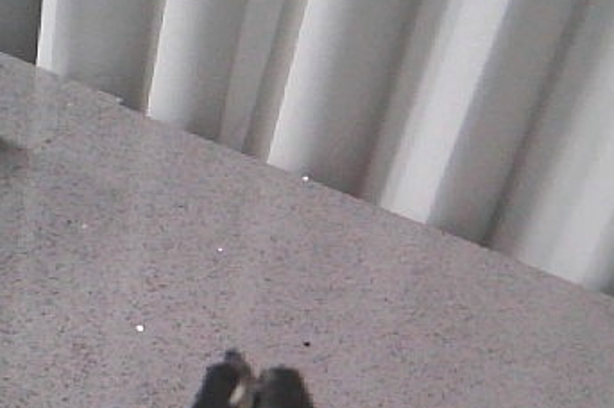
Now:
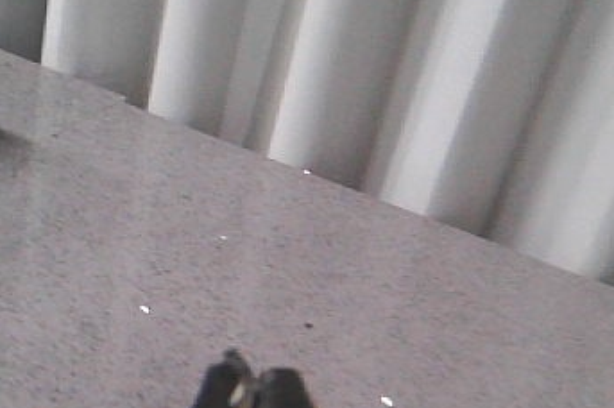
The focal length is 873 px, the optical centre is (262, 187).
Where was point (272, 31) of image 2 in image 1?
[272, 34]
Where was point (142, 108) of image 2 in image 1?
[138, 111]
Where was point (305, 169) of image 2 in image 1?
[304, 175]
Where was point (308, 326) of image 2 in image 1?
[306, 345]
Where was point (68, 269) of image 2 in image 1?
[62, 286]
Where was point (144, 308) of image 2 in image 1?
[138, 327]
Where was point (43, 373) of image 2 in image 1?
[35, 398]
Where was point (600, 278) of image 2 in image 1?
[604, 289]
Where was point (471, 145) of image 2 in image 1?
[474, 154]
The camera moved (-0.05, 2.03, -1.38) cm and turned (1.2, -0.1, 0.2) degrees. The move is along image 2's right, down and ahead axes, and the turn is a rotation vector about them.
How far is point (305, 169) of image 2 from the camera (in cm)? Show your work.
Match in image 1: (304, 175)
Lens distortion: small
Without the rotation = (304, 175) rotated by (-1.2, 0.1, -0.2) degrees = (306, 193)
Disparity in y = 193 - 169 = 24 px
Pixels from centre = 193 - 187 = 6 px
Depth = (focal length * move down - pixels from centre * move ahead) / disparity = (873 * 2.03 - 6 * (-1.38)) / 24 = (1772.19 - (-8.28)) / 24 = 1780.47 / 24 = 74.2 cm
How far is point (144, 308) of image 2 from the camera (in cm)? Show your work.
Match in image 1: (138, 327)
Lens distortion: small
Without the rotation = (138, 327) rotated by (-1.2, 0.1, -0.2) degrees = (140, 346)
Disparity in y = 346 - 308 = 38 px
Pixels from centre = 346 - 187 = 159 px
Depth = (focal length * move down - pixels from centre * move ahead) / disparity = (873 * 2.03 - 159 * (-1.38)) / 38 = (1772.19 - (-219.42)) / 38 = 1991.61 / 38 = 52.4 cm
